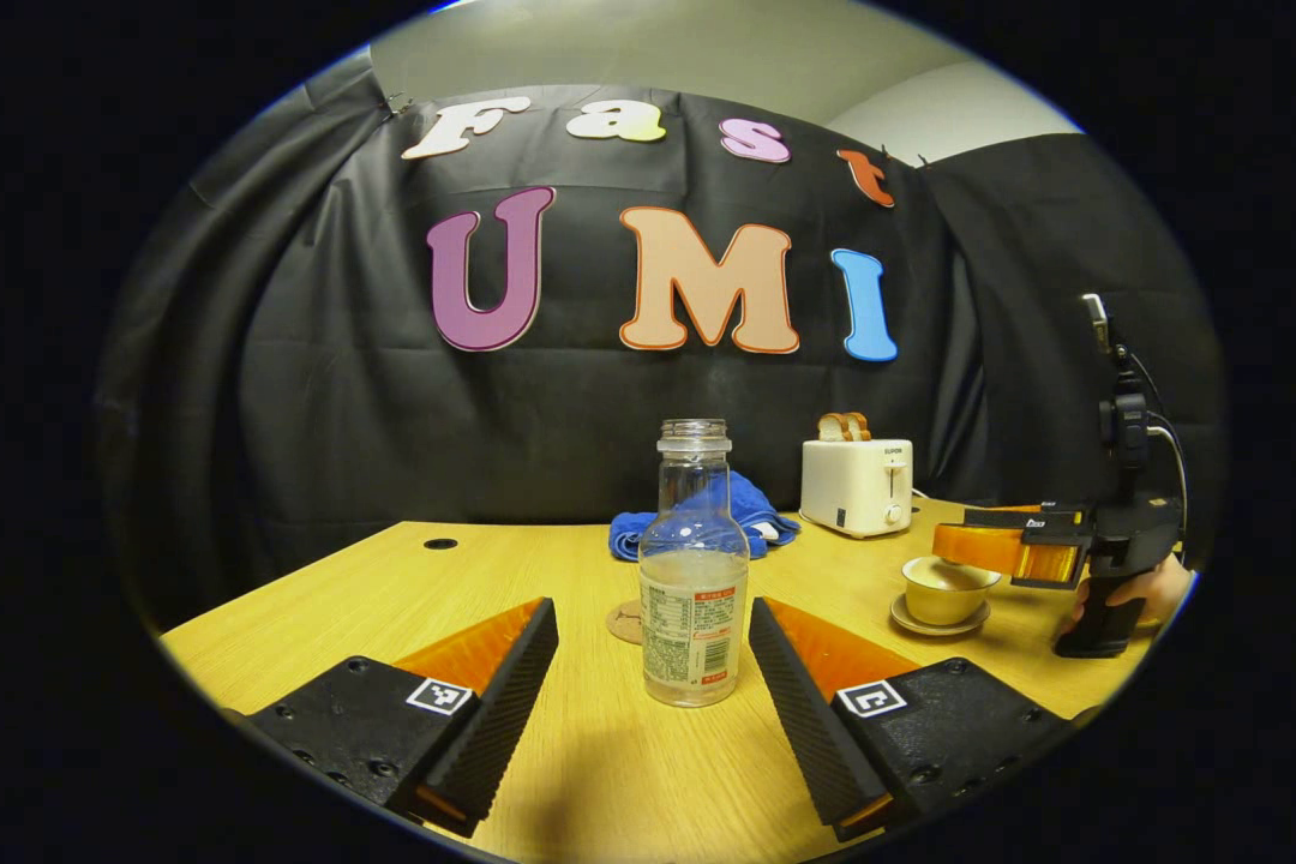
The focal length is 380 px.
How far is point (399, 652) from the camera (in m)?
0.19
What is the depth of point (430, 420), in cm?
54.6
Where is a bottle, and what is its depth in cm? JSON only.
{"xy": [691, 547], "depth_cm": 16.9}
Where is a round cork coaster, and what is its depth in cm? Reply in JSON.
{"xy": [623, 619], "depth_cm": 29.1}
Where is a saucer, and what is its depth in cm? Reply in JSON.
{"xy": [905, 619], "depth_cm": 21.1}
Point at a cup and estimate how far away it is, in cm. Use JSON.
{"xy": [948, 586], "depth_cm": 19.3}
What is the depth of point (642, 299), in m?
0.58
